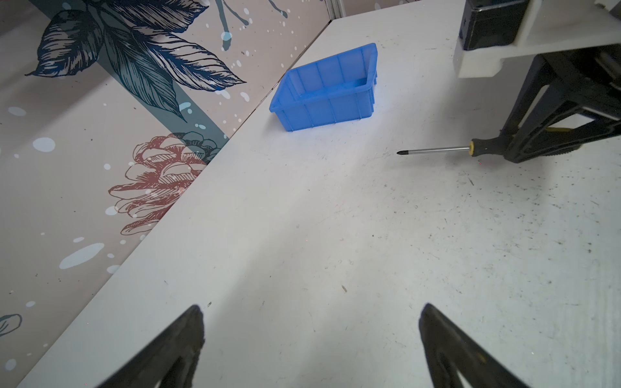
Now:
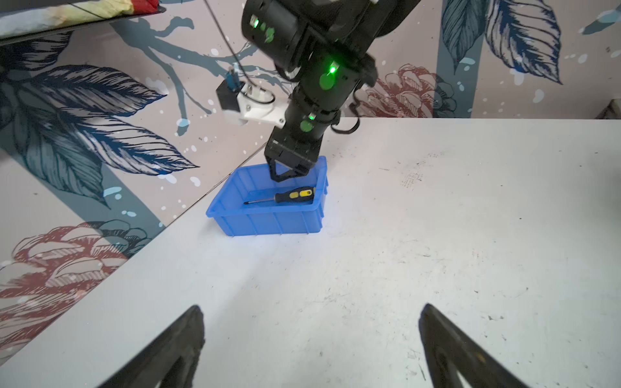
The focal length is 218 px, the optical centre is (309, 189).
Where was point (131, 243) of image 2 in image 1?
[206, 152]
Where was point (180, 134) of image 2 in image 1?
[226, 49]
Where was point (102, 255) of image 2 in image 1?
[189, 161]
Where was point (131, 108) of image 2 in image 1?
[183, 23]
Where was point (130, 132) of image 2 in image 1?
[187, 48]
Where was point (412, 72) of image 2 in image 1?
out of view
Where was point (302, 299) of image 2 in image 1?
[363, 158]
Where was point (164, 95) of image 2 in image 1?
[206, 7]
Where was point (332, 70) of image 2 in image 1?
out of view
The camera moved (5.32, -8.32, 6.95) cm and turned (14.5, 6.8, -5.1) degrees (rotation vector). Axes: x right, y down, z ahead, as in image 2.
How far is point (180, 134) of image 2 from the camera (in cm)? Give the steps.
Match in image 1: (226, 49)
Lens distortion: small, but non-square pixels can throw off triangulation
Depth ≈ 51.3 cm
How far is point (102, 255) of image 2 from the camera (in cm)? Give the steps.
Match in image 1: (189, 161)
Lens distortion: small
With the camera's turn undone = (189, 161) rotated by (-14.5, -6.8, 5.1) degrees = (154, 204)
Disparity in x = 154 − 102 = 52 px
Pixels from centre = 154 − 309 = -155 px
Depth = (focal length × move right − pixels from centre × move ahead) ÷ disparity = (218 × 5.32 − (-155) × 6.95) ÷ 52 = (1159.76 − (-1077.25)) ÷ 52 = 2237.01 ÷ 52 = 43.0 cm
